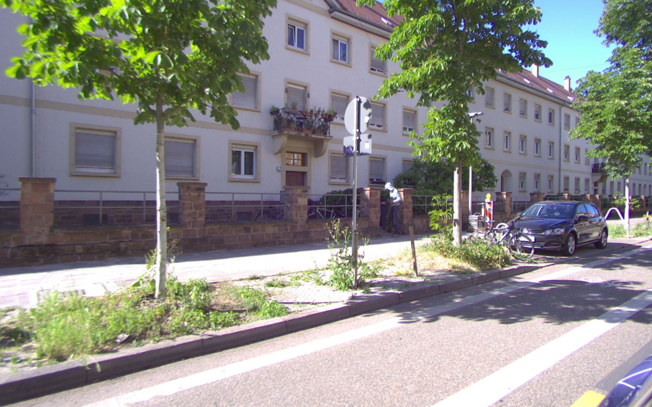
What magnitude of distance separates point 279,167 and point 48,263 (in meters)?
10.7

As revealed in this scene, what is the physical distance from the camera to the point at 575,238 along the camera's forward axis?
34.1 ft

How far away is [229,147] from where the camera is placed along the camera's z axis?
15706mm

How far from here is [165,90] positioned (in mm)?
4617

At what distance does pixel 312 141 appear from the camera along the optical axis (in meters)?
18.3

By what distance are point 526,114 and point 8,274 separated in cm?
3410

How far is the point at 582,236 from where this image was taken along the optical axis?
10.7 meters

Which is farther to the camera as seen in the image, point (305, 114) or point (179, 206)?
point (305, 114)

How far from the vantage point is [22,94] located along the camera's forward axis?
37.5ft

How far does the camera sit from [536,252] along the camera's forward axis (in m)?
9.28

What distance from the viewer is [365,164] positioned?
2040 centimetres

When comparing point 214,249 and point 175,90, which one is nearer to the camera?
point 175,90

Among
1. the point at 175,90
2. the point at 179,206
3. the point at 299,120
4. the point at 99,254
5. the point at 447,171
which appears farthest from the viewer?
the point at 447,171

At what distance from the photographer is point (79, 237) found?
7551 mm

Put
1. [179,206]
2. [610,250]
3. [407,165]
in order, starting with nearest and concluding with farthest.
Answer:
1. [179,206]
2. [610,250]
3. [407,165]

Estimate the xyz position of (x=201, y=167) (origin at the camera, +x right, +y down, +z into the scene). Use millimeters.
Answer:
(-4927, -1382, 15080)

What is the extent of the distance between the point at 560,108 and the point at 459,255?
34.6 meters

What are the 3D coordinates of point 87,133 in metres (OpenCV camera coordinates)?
(-8.08, -2.28, 12.81)

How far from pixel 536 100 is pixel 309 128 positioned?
24.7 meters

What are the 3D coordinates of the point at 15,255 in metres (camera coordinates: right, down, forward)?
(-5.65, 0.91, 6.93)

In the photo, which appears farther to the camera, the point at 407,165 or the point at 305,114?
the point at 407,165

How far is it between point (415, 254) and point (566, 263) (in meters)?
3.61

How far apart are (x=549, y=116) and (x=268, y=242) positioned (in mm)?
33280
